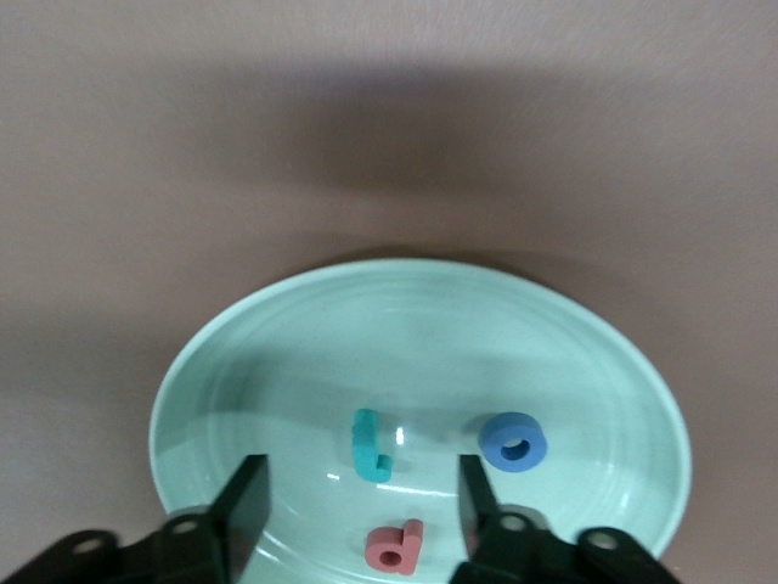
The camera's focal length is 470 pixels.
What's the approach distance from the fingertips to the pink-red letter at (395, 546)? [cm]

Estimated 4.2 cm.

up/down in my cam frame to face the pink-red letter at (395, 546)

Move the hand down.

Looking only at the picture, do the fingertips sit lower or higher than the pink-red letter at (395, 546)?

In the picture, the fingertips appear higher than the pink-red letter at (395, 546).

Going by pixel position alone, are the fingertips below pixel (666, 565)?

No.

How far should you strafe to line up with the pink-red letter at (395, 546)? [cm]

It comes to 1.2 cm to the right.

